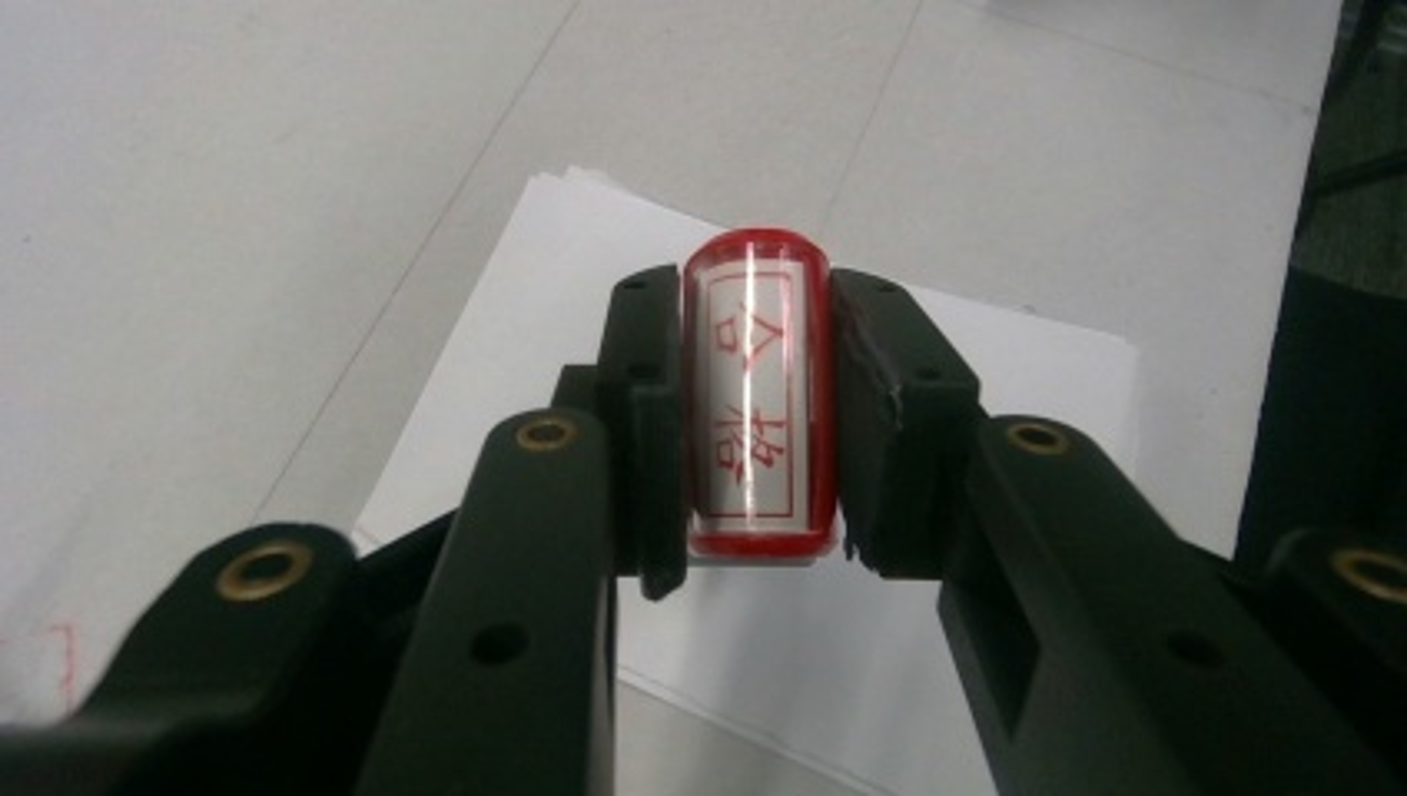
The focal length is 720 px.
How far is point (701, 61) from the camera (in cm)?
19.9
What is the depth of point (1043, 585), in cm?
6.3
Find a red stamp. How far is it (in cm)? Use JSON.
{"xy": [761, 399], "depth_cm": 10.1}
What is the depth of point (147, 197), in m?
0.19
